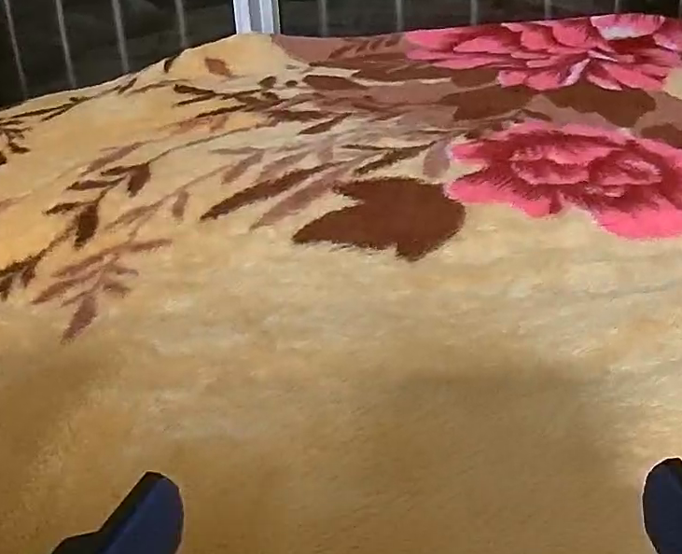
- farther object (the spot at pixel x=593, y=300 | the spot at pixel x=180, y=221): The spot at pixel x=180, y=221.
- farther object (the spot at pixel x=49, y=339 | the spot at pixel x=223, y=14): The spot at pixel x=223, y=14.
- farther object (the spot at pixel x=418, y=346 | the spot at pixel x=75, y=477): The spot at pixel x=418, y=346.
- depth reading for the spot at pixel x=59, y=342: 25.8 centimetres.
- distance from the spot at pixel x=593, y=300 to the spot at pixel x=223, y=14: 74.8 centimetres.
